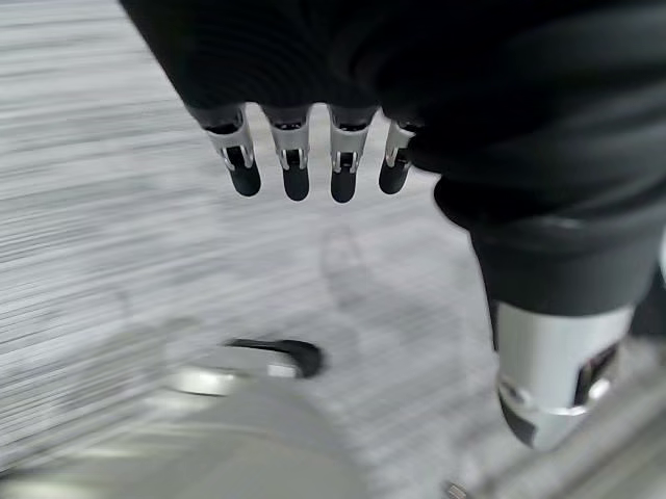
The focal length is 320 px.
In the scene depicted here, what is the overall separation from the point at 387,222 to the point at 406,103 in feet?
2.079

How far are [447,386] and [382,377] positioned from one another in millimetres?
151

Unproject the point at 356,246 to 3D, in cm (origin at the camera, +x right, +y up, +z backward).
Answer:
(3.3, 4.3, -66.0)

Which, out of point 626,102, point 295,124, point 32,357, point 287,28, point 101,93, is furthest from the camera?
point 101,93

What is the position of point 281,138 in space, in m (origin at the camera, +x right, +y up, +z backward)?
(-0.028, 0.062, -0.155)

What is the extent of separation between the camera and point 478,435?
0.690 metres

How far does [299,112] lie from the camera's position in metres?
0.109

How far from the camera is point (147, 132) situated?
577 mm

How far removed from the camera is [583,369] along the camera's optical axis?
6.3cm

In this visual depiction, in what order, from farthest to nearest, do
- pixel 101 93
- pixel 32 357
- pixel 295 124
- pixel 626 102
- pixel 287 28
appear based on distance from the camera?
1. pixel 101 93
2. pixel 32 357
3. pixel 295 124
4. pixel 287 28
5. pixel 626 102

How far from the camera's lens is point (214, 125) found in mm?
117

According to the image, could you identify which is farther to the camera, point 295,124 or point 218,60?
point 295,124

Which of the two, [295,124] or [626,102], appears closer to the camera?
[626,102]

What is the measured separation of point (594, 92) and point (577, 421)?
3.07 inches

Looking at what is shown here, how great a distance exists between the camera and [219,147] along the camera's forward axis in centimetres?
14.3

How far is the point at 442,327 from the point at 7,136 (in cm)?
84.8

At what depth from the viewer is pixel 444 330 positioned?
69.6cm

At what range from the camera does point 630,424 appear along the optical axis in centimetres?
83.0

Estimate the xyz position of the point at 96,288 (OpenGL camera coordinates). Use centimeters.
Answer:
(-39.3, -3.3, -52.5)

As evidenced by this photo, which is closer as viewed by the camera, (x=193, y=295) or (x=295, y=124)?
(x=295, y=124)

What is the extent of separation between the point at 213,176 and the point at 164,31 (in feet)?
1.910

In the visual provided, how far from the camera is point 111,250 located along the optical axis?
0.538 metres

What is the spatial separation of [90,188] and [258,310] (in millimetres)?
343
